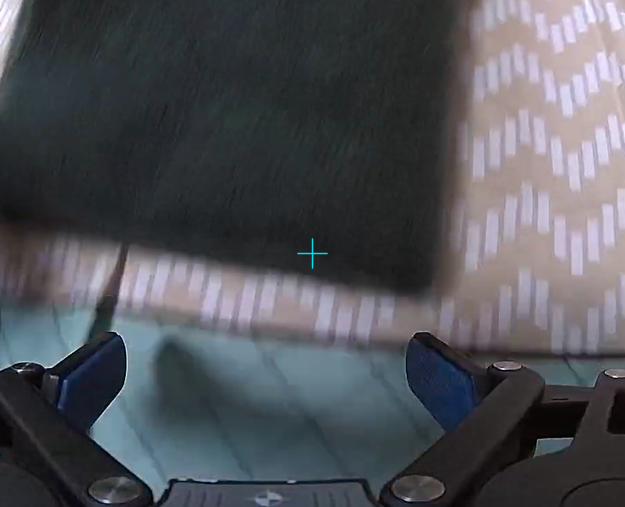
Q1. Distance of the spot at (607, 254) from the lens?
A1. roughly 17.0 centimeters

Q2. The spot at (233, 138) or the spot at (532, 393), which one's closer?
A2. the spot at (532, 393)

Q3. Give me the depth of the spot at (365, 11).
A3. roughly 14.7 centimeters

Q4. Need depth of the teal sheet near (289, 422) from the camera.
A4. roughly 16.3 centimeters

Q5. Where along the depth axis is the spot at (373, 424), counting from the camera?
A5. roughly 16.0 centimeters

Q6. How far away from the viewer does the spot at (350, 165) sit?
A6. roughly 14.1 centimeters

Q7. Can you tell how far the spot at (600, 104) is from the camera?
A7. roughly 18.7 centimeters

